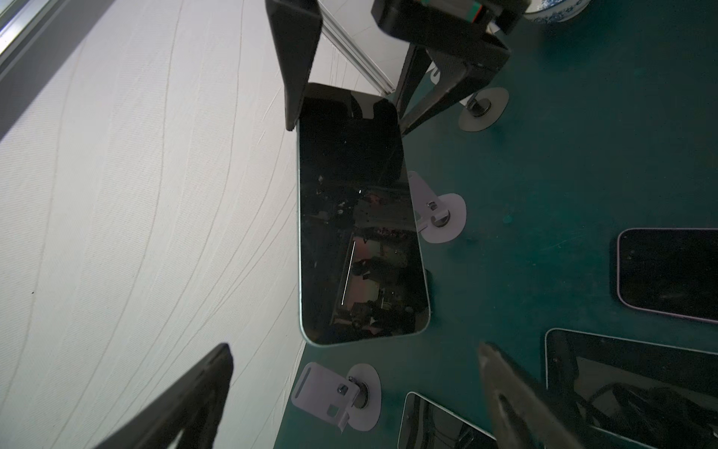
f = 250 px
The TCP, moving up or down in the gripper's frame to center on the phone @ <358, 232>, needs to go 2 centimetres up.
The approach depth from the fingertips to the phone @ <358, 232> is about 5 centimetres.
